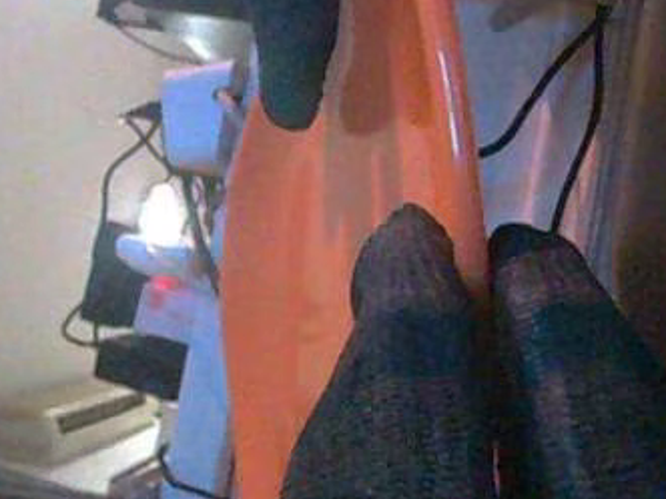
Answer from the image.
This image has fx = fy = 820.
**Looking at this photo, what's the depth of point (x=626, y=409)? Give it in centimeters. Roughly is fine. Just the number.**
6

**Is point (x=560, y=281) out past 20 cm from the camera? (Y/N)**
N

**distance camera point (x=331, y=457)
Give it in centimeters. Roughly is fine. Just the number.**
7

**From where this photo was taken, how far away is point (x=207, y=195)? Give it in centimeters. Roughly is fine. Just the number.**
59

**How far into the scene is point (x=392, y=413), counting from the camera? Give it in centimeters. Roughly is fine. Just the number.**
7

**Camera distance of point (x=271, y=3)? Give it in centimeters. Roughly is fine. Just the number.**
20

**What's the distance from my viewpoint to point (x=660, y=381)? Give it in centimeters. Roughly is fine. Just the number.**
7

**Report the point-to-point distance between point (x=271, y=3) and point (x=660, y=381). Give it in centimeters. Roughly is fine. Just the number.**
15

